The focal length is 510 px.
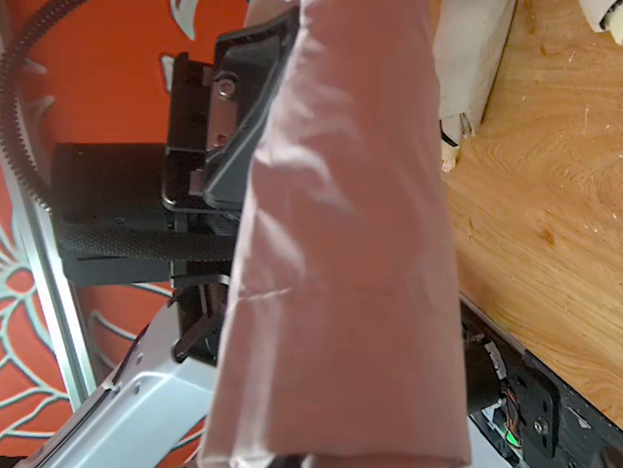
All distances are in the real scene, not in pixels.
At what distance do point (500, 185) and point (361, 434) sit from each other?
1.291 ft

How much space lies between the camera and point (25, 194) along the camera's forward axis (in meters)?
0.660

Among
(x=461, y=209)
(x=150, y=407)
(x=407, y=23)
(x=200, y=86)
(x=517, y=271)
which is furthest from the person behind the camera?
(x=461, y=209)

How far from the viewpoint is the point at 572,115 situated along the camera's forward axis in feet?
1.088

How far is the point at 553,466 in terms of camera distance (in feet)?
1.472

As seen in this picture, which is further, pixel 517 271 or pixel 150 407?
pixel 517 271

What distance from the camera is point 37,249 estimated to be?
0.679m

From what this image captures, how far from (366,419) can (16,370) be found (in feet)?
2.405

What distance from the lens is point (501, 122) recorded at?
1.397ft

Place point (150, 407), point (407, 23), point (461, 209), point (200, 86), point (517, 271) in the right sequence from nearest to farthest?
point (407, 23) < point (200, 86) < point (150, 407) < point (517, 271) < point (461, 209)

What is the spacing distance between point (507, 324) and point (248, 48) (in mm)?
389

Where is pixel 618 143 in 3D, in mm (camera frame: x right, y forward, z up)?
(201, 293, 55)

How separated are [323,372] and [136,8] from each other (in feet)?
2.087

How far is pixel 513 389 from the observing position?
48.6cm

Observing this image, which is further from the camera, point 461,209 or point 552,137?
point 461,209

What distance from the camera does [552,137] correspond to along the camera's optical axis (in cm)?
35.8

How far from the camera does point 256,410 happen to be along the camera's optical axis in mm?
101

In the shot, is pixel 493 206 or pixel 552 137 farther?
pixel 493 206

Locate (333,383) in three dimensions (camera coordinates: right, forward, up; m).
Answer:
(0.005, 0.100, -0.026)

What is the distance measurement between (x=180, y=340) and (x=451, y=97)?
10.42 inches

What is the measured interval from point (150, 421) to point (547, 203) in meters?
0.311

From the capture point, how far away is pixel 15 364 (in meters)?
0.734

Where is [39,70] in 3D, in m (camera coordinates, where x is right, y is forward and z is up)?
(-0.283, 0.645, 0.171)
